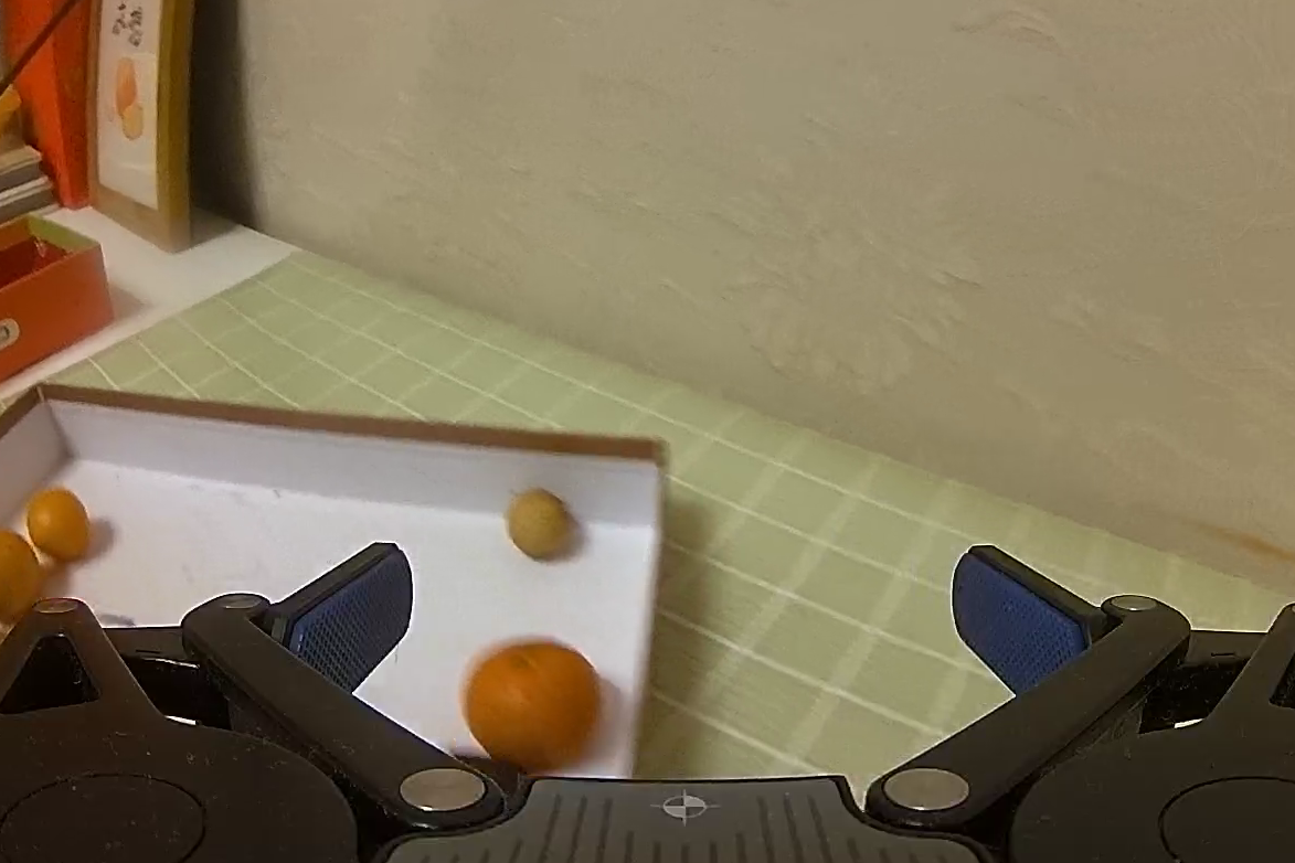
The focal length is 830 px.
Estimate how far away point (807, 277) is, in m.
0.402
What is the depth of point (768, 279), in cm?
41.4
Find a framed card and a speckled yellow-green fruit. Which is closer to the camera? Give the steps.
Framed card: at (142, 16), depth ≈ 56.8 cm
Speckled yellow-green fruit: at (541, 524), depth ≈ 31.1 cm
Depths: 31.1 < 56.8
Closer: speckled yellow-green fruit
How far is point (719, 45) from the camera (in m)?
0.379
